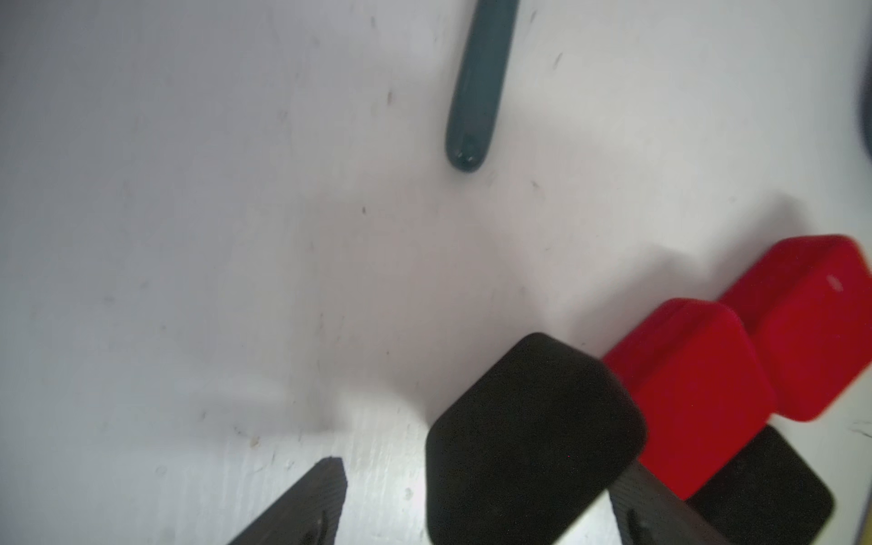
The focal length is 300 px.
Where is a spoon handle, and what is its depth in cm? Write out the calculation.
Location: (477, 95)
Edges: (457, 78), (502, 88)
Apparent size = √((502 - 457)² + (88 - 78)²) = 46 px
Physical size ≈ 1.6 cm
Depth = focal length · physical size / apparent size = 300 · 1.6 / 46 = 10.4 cm
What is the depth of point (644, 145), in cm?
12.7
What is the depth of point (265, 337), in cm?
10.9
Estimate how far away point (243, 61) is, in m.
0.10
